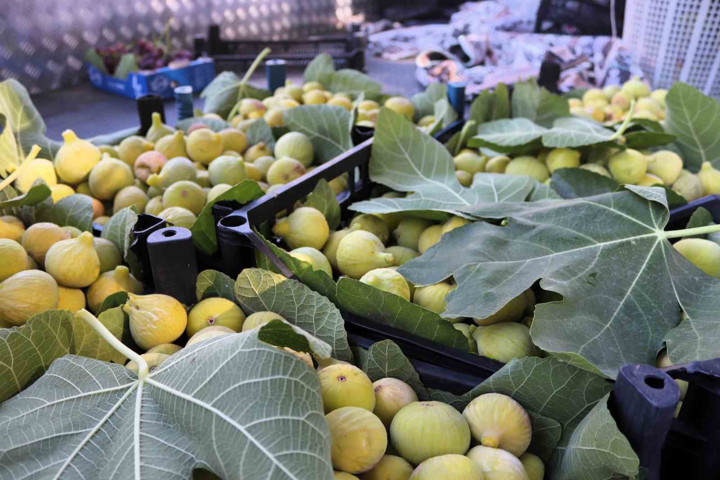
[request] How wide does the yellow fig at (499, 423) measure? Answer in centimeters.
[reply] I'd estimate 4.9 cm.
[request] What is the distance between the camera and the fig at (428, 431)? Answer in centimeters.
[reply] That's 47.6 cm.
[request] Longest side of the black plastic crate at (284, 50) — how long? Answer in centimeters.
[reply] 40.0 cm or so.
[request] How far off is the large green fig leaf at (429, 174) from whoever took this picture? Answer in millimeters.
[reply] Close to 812 mm.
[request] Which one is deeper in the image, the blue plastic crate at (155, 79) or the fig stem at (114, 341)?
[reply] I'd go with the blue plastic crate.
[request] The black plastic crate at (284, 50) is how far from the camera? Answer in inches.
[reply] It's about 68.7 in away.
